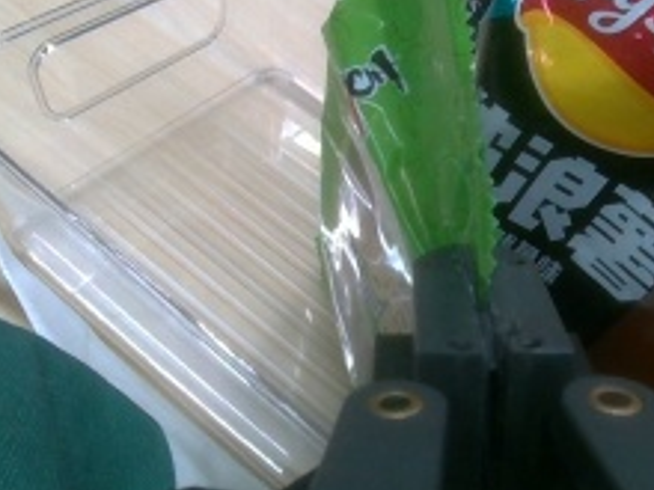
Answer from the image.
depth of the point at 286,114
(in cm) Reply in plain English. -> In camera coordinates, the point at 286,114 has a depth of 31.9 cm.
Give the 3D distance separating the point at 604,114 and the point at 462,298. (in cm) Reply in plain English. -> The distance of the point at 604,114 from the point at 462,298 is about 6.5 cm.
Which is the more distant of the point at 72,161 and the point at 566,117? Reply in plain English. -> When the point at 72,161 and the point at 566,117 are compared by camera distance, the farther is the point at 72,161.
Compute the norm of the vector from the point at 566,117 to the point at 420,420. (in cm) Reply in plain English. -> The distance separating the point at 566,117 and the point at 420,420 is roughly 9.1 cm.
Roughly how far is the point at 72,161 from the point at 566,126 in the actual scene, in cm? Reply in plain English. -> distance from the point at 72,161 to the point at 566,126 is roughly 22.1 cm
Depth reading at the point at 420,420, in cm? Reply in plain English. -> The camera is separated from the point at 420,420 by 6.6 cm.
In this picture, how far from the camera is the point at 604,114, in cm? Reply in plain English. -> The camera is separated from the point at 604,114 by 13.0 cm.
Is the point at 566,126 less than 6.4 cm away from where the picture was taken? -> no
